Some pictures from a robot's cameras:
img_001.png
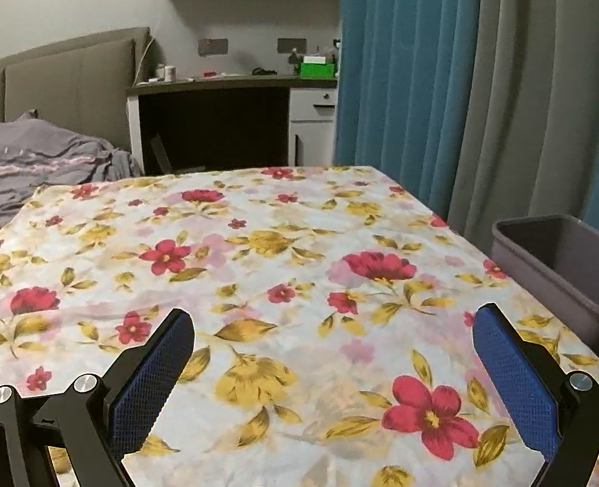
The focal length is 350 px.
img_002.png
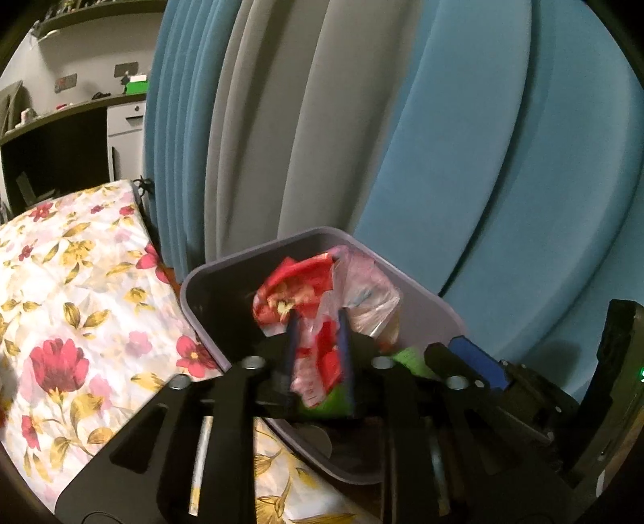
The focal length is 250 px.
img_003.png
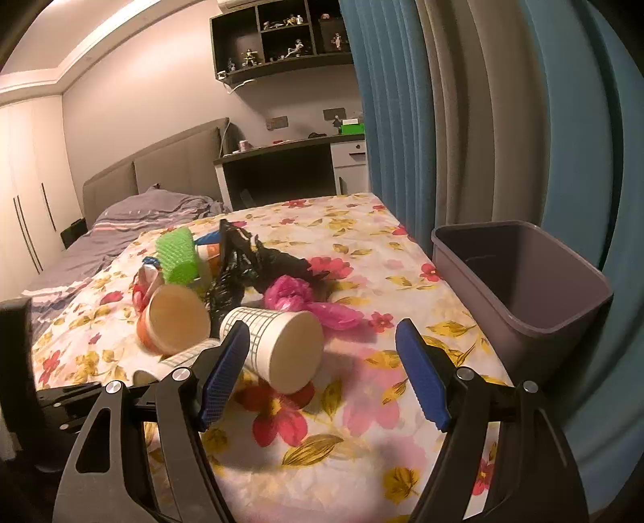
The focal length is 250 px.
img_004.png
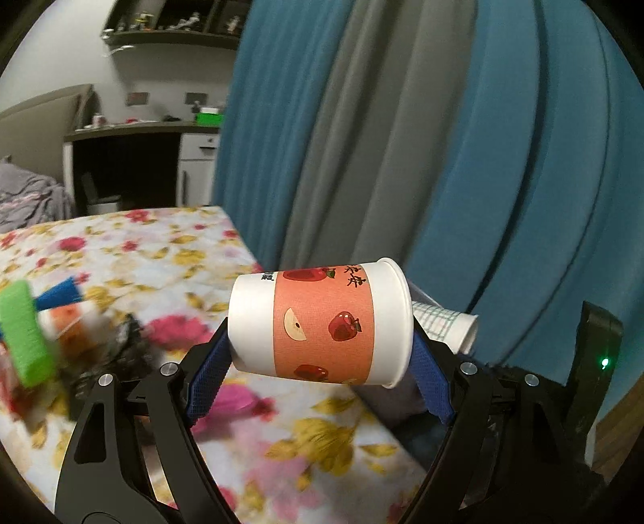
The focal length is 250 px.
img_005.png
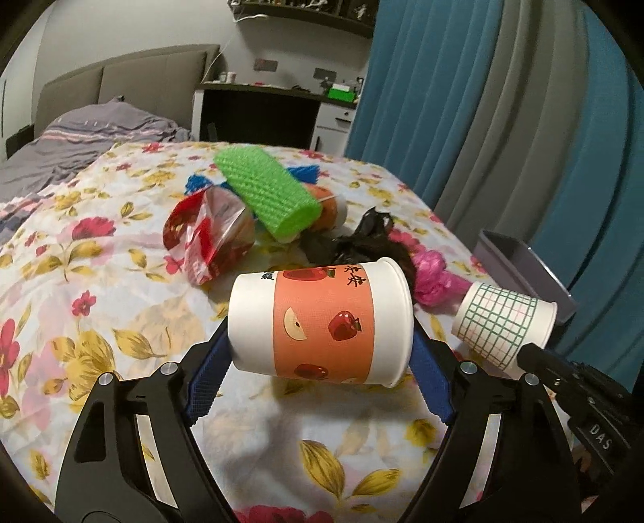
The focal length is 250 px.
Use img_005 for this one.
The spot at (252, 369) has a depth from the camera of 10.6 cm.
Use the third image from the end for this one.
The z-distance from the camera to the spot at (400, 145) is 78.7 cm.
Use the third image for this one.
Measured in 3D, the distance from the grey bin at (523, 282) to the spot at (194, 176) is 192.1 cm.
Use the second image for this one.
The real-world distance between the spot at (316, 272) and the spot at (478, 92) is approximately 23.0 cm.
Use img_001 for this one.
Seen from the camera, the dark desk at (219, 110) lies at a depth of 154.9 cm.
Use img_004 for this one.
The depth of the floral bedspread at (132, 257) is 33.8 cm.
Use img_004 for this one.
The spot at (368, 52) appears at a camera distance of 33.1 cm.
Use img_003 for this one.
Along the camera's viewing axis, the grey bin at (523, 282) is 34.8 cm out.
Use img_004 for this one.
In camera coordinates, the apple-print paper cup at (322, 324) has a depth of 9.9 cm.
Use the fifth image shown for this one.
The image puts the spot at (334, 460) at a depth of 11.3 cm.
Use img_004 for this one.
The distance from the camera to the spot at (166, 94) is 118.3 cm.
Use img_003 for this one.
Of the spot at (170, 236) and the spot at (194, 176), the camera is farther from the spot at (194, 176).
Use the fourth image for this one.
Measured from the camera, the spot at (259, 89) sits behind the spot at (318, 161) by 23.8 cm.
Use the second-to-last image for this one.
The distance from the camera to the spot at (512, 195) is 27.0 cm.
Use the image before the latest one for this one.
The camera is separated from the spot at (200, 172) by 118.0 cm.
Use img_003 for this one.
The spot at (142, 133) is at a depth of 159.3 cm.
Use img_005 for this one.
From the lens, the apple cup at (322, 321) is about 9.9 cm away.
